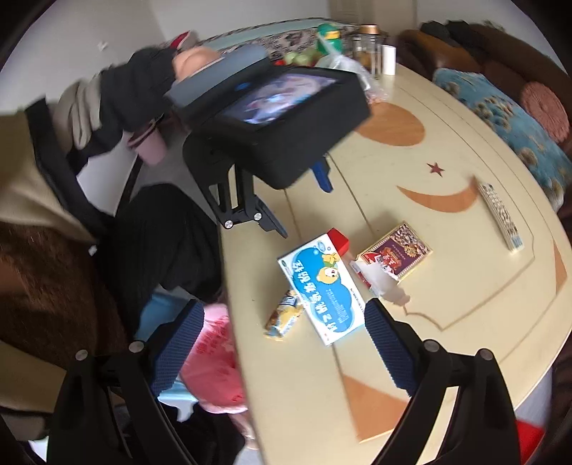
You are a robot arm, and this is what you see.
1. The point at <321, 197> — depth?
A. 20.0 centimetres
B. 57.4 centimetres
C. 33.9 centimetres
C
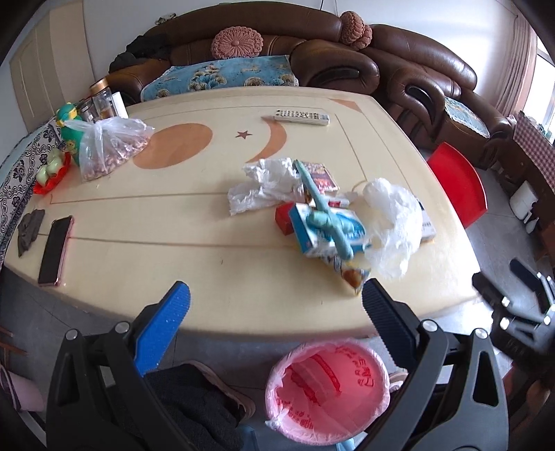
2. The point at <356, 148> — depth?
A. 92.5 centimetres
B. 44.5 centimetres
B
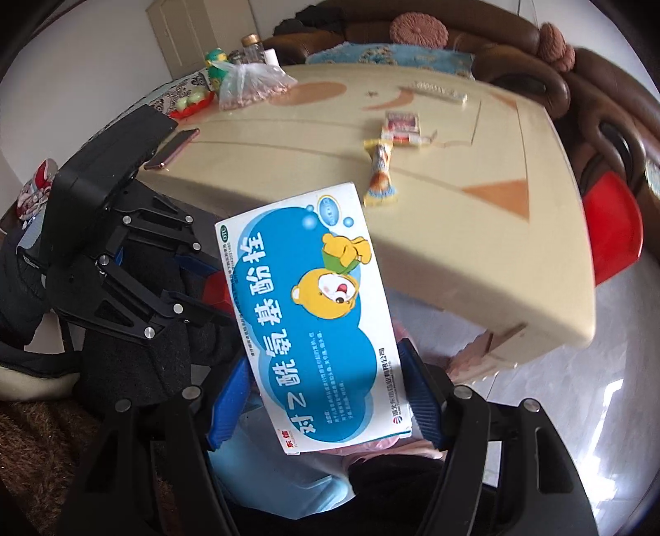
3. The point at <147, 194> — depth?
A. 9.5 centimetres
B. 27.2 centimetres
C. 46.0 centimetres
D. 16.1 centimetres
D
